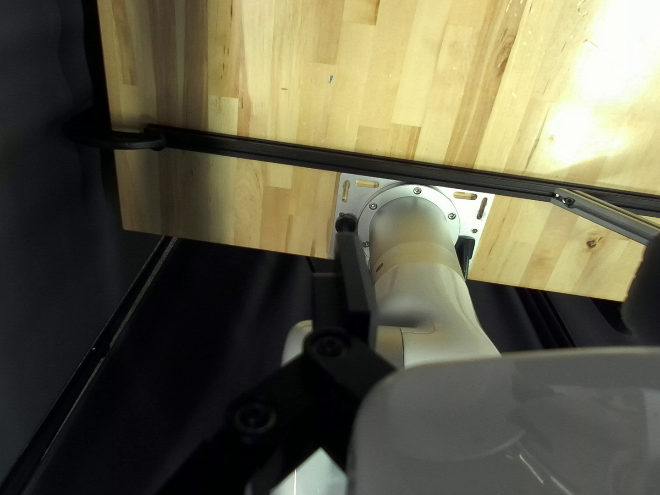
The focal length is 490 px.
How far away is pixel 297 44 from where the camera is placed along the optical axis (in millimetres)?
522

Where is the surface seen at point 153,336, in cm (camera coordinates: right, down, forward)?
(-30.0, 15.1, 80.4)

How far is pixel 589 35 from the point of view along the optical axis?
50.8 cm

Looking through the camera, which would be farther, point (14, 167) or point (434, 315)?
point (14, 167)

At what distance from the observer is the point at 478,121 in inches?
21.98

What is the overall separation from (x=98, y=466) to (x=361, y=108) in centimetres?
58.2

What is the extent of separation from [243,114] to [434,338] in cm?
34.8

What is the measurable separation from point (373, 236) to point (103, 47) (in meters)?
0.37

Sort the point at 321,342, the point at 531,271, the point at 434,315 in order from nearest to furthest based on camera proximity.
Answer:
1. the point at 321,342
2. the point at 434,315
3. the point at 531,271

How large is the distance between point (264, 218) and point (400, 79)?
241 millimetres

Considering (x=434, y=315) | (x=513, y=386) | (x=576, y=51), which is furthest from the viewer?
(x=576, y=51)

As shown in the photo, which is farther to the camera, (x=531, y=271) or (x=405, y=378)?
(x=531, y=271)

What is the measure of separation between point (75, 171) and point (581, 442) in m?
0.70

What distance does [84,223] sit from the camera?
0.68 meters

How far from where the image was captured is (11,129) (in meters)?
0.51

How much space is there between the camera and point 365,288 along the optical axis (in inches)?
4.59

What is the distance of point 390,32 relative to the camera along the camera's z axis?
51.3 centimetres

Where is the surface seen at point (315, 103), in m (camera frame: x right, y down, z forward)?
(-0.017, -0.163, 0.555)

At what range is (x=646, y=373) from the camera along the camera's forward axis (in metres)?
0.08

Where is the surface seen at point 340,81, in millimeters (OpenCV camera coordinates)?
(11, -183, 541)

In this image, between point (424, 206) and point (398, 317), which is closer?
point (398, 317)

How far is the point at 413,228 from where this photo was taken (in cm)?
50.5

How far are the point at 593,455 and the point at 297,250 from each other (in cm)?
60.4
